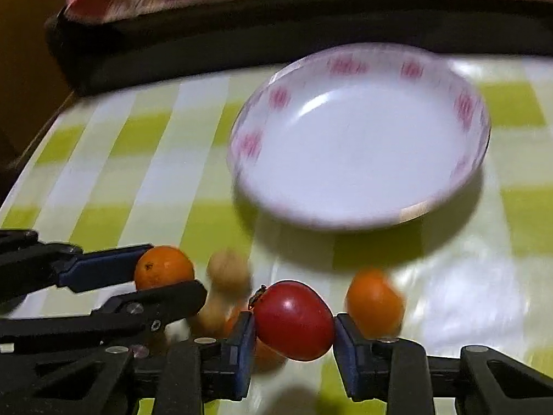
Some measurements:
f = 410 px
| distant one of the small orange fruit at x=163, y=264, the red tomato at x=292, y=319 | the small orange fruit |
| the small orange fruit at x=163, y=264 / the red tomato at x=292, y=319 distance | 7.7 cm |
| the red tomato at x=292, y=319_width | 2.5 cm |
